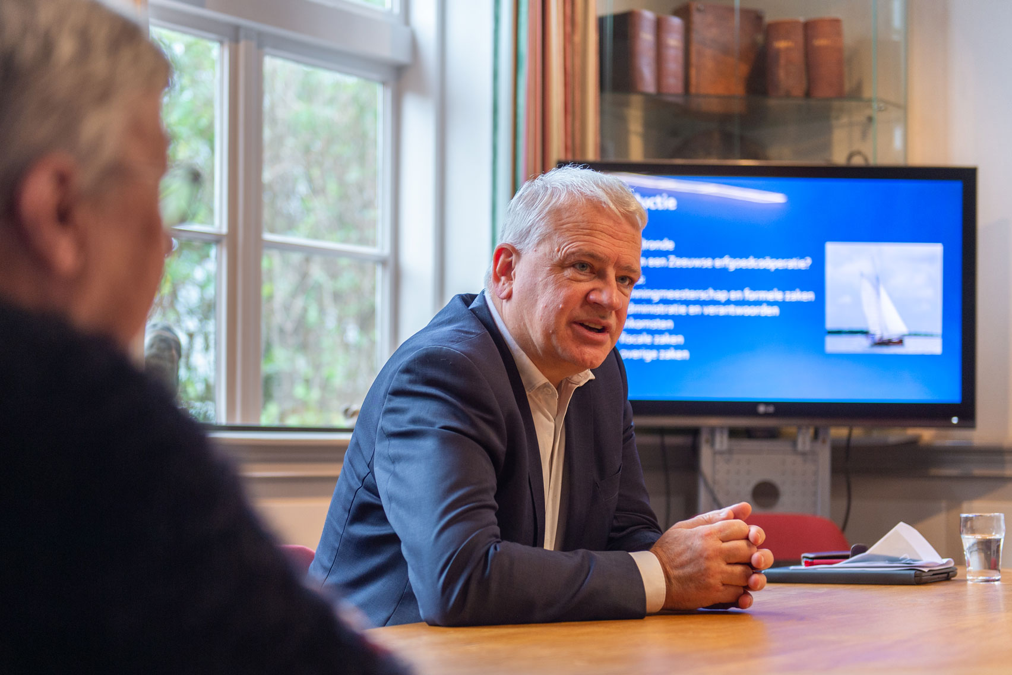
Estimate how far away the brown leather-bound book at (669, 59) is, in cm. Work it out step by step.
Edge pixels: (671, 15), (671, 95)
True span ≈ 27.6 cm
Span in pixels = 95 − 15 = 80 px
Focal length ≈ 1040 px
Distance = focal length × true span / span in pixels = 1040 × 27.6 / 80 = 358.8 cm
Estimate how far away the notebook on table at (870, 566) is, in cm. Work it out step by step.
Edge pixels: (764, 570), (957, 569)
True span ≈ 33.4 cm
Span in pixels = √((957 − 764)² + (570 − 569)²) = 193 px
Distance = focal length × true span / span in pixels = 1040 × 33.4 / 193 = 180.0 cm
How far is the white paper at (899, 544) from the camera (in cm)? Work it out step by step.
Edge pixels: (867, 550), (943, 560)
True span ≈ 14.2 cm
Span in pixels = √((943 − 867)² + (560 − 550)²) = 77 px
Distance = focal length × true span / span in pixels = 1040 × 14.2 / 77 = 191.8 cm
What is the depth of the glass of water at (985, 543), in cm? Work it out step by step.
Edge pixels: (982, 513), (982, 582)
True span ≈ 12.3 cm
Span in pixels = 582 − 513 = 69 px
Distance = focal length × true span / span in pixels = 1040 × 12.3 / 69 = 185.4 cm
